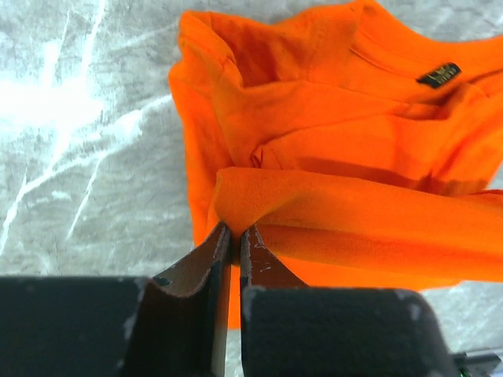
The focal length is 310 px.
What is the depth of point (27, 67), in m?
0.134
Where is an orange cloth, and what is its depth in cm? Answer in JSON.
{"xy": [360, 166], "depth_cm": 19.8}
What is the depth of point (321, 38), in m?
0.149
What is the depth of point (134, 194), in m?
0.178
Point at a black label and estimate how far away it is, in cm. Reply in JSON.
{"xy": [442, 75], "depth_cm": 18.4}
